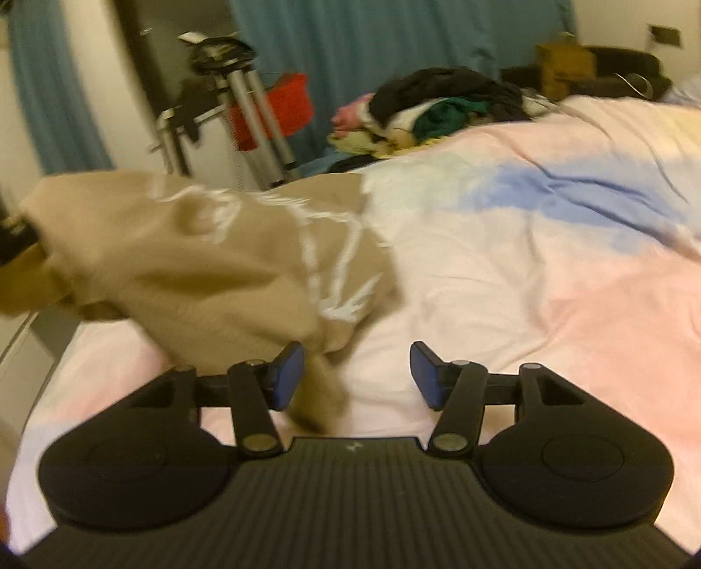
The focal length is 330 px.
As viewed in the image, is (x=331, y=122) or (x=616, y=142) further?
(x=331, y=122)

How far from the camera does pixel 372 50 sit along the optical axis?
119.6 cm

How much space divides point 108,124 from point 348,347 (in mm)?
1785

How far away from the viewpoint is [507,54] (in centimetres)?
122.1

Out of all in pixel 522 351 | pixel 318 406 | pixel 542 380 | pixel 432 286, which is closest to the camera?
pixel 542 380

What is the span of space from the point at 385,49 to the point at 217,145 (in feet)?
2.951

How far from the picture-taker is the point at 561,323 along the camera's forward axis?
0.193 m

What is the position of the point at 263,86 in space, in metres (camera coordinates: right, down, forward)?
(-0.338, -0.672, 1.010)

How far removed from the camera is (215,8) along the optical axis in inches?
43.20

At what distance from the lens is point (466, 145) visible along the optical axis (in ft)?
1.533

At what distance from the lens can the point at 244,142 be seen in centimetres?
99.7

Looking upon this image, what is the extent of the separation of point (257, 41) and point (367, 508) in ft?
4.933

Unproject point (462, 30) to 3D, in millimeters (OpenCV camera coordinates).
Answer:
(483, -1097, 1123)

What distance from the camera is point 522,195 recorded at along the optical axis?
1.096ft

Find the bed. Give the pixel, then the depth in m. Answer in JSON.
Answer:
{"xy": [526, 285], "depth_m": 0.235}

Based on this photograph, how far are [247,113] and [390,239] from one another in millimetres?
752

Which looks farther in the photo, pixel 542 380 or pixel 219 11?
pixel 219 11

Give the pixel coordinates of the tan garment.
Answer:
[210, 263]

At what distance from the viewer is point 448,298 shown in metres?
0.251
